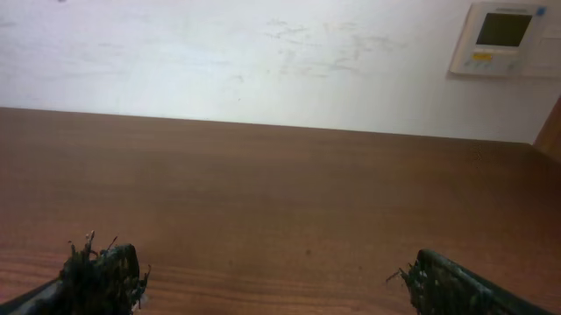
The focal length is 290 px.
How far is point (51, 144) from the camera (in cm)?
49.0
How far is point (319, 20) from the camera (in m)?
0.524
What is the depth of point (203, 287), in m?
0.272
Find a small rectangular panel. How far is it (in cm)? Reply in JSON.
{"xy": [501, 38], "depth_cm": 51.8}
